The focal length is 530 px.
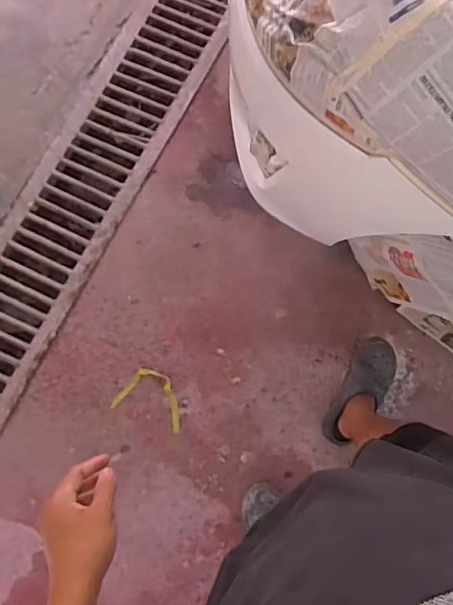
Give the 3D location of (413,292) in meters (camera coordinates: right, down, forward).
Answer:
(0.475, -0.026, 1.296)

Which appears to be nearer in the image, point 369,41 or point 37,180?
point 369,41

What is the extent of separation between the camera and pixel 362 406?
1.32m

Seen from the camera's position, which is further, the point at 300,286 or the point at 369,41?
the point at 300,286

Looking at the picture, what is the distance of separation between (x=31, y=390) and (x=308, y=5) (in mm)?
1223

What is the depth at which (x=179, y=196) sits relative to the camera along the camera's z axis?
1584 mm

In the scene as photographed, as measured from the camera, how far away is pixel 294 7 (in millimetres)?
749

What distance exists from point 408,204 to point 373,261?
449 mm

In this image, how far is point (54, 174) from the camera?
1656mm

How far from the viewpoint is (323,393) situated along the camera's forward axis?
1.43 metres

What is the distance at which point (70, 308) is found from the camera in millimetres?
1541

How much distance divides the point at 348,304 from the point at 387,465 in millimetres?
880

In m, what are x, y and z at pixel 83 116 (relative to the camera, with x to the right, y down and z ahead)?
(-0.442, -0.583, 1.673)

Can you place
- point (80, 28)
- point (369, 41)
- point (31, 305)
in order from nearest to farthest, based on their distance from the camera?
point (369, 41), point (31, 305), point (80, 28)

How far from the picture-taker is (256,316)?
4.883 ft

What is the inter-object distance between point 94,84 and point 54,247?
53.2cm

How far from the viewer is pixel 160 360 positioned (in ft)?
4.90

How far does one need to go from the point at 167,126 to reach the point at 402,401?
1.08m

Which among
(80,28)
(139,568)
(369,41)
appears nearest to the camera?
(369,41)

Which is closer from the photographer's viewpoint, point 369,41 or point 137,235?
point 369,41

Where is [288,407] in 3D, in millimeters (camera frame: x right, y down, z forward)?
(171, 283, 1437)

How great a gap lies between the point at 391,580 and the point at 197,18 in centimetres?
192.2

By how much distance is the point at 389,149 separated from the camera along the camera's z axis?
2.431ft
